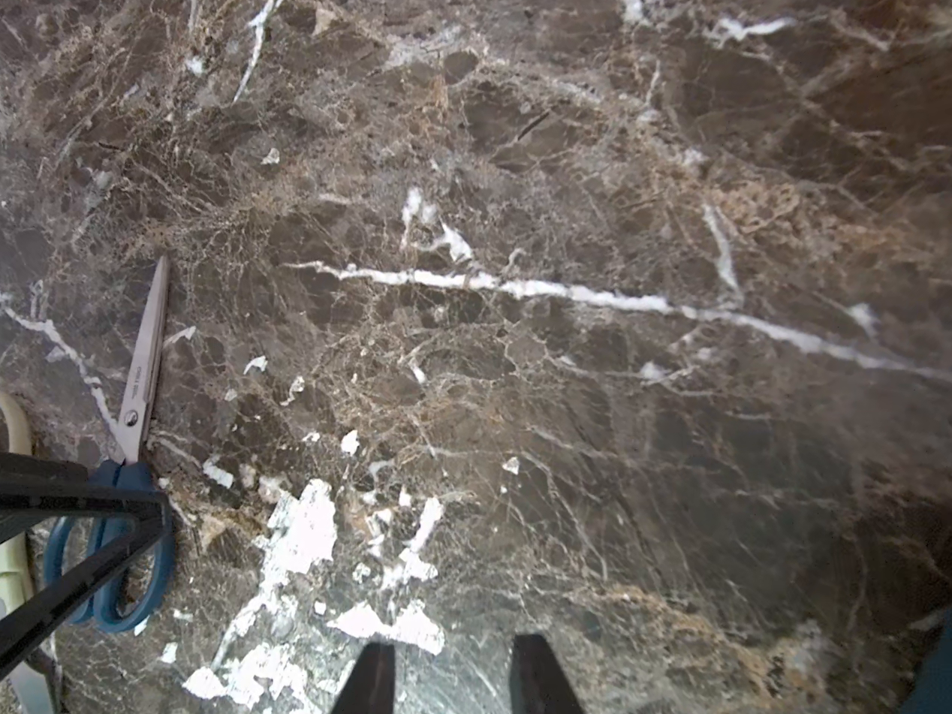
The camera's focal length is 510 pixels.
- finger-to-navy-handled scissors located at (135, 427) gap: 22.7 centimetres
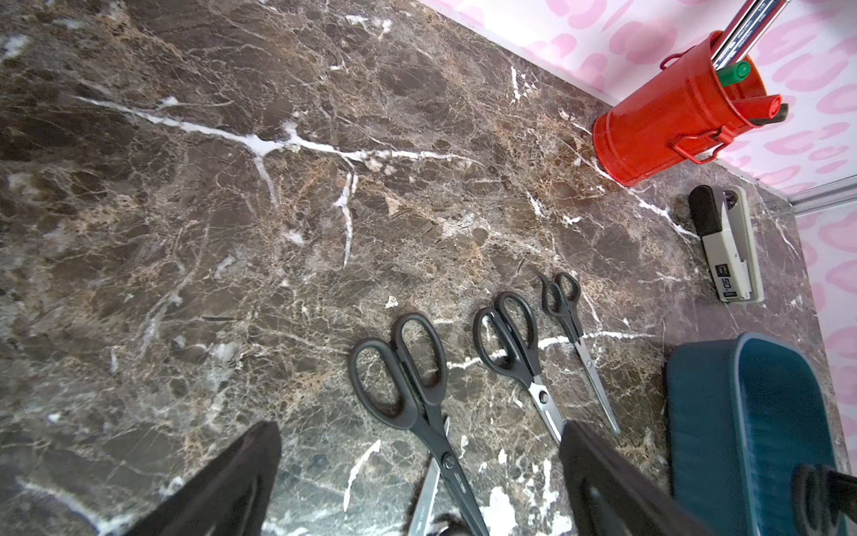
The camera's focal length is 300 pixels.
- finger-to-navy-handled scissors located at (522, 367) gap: 18.0 centimetres
